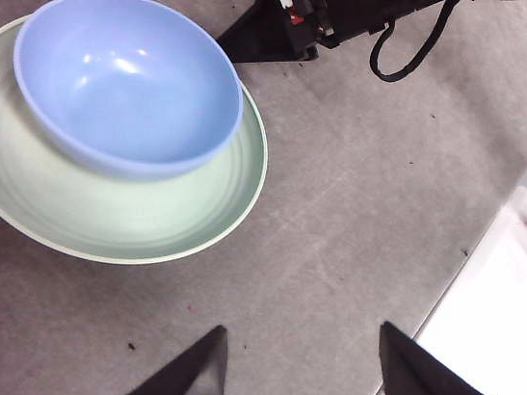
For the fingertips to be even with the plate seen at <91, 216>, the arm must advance 16.0 cm.
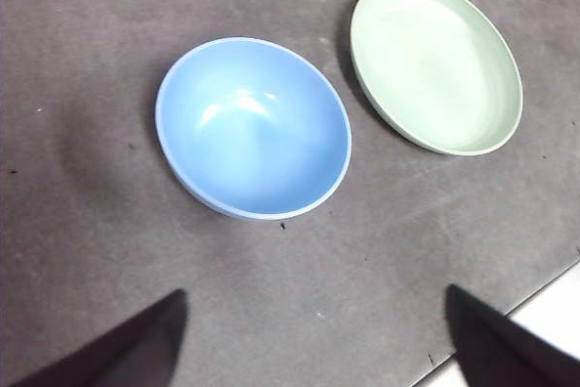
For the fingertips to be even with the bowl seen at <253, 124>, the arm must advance 24.6 cm.
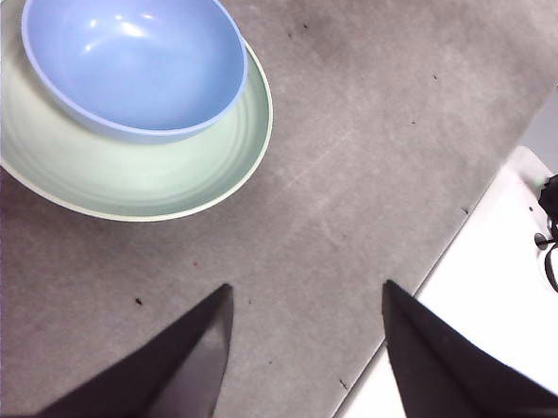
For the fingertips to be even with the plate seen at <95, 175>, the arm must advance 16.1 cm.
